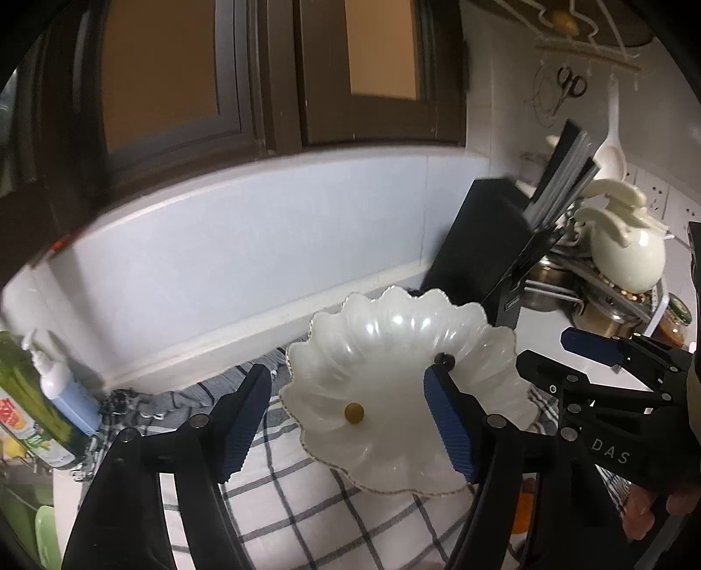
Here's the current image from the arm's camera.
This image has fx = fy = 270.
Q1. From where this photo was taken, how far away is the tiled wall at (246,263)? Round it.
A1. 32 centimeters.

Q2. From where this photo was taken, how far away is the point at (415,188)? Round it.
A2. 39 centimeters.

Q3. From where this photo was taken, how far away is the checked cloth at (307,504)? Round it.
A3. 21 centimeters.

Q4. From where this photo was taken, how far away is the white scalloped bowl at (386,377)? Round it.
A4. 34 centimeters.

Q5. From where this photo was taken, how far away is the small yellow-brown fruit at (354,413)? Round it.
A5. 28 centimeters.

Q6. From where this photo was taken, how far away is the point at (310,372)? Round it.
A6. 31 centimeters.

